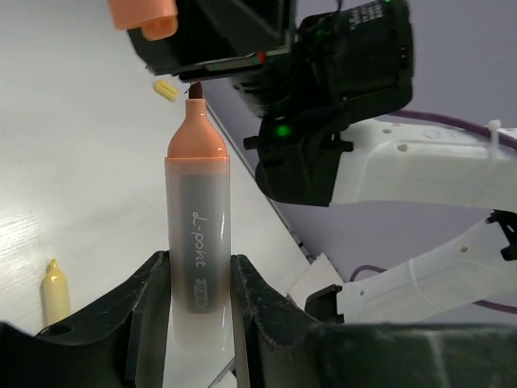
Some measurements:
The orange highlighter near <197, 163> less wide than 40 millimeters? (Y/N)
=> Y.
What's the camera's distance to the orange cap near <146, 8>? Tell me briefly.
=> Close to 127 millimeters.
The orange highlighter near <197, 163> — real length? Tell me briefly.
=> Roughly 99 millimeters at its longest.
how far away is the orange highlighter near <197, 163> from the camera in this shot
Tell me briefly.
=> Estimated at 131 millimeters.
